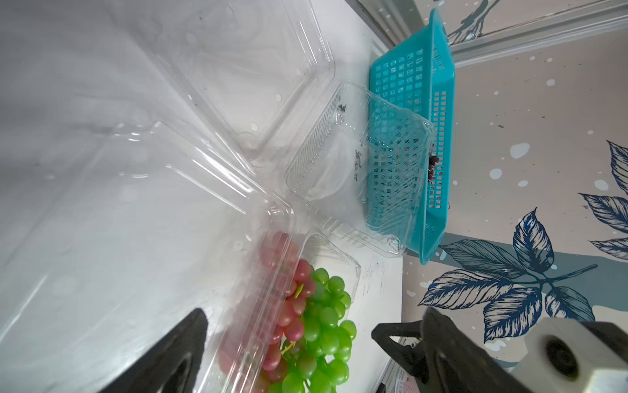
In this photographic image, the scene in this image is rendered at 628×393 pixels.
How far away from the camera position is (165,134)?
0.15 m

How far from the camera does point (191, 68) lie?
0.520 feet

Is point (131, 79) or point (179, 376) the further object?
point (131, 79)

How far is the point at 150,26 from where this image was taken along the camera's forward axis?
0.453 feet

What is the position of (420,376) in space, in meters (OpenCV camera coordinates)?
(0.106, 0.169, 0.216)

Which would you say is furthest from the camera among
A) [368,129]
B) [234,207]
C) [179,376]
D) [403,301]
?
[403,301]

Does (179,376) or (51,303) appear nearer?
(179,376)

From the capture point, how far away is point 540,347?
142 millimetres

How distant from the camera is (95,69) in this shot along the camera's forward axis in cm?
12.0

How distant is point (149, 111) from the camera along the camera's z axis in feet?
0.46

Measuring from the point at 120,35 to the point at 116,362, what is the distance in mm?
183

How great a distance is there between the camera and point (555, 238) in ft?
1.50

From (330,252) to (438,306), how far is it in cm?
50.8

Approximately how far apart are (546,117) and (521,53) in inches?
5.64

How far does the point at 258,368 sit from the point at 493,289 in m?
0.62

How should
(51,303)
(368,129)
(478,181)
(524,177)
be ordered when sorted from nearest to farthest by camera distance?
(51,303)
(368,129)
(524,177)
(478,181)

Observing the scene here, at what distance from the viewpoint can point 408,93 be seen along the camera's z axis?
0.33 metres

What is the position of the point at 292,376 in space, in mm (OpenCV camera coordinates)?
(-17, 146, 186)

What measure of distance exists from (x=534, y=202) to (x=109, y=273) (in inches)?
27.27

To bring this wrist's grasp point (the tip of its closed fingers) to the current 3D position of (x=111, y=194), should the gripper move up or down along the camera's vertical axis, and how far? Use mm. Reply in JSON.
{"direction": "up", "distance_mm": 49}

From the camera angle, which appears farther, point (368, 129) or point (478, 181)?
point (478, 181)

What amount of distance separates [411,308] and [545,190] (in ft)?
1.47

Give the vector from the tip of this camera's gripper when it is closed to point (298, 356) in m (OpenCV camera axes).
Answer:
(-0.013, 0.087, 0.102)

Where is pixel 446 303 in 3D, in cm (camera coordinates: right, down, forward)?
(37.4, 29.1, 61.5)

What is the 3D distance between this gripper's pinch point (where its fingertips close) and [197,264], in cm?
11.6

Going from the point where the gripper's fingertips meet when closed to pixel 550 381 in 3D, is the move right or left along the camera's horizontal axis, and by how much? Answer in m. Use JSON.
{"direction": "right", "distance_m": 0.147}

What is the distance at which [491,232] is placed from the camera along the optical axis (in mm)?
530
